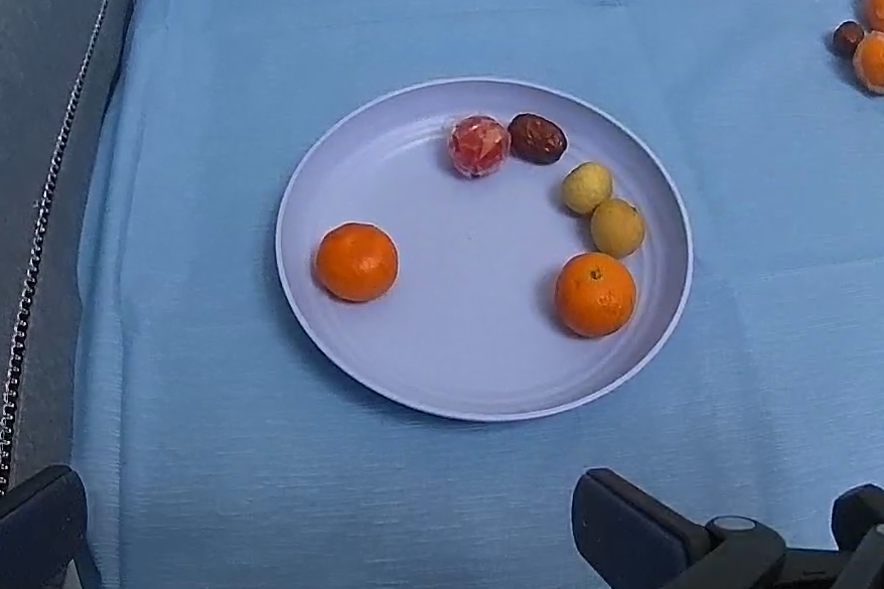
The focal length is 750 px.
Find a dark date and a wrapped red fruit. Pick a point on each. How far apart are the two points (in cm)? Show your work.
Dark date: at (537, 137), depth: about 37.8 cm
Wrapped red fruit: at (476, 145), depth: about 37.2 cm
Difference across the image: about 3.5 cm
Depth difference = 37.8 - 37.2 = 0.6 cm
Distance = sqrt(difference across the image^2 + depth difference^2) = sqrt(3.5^2 + 0.6^2) = 3.6 cm
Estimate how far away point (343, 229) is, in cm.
34.9
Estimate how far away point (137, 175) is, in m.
0.415
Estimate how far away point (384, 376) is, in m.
0.333
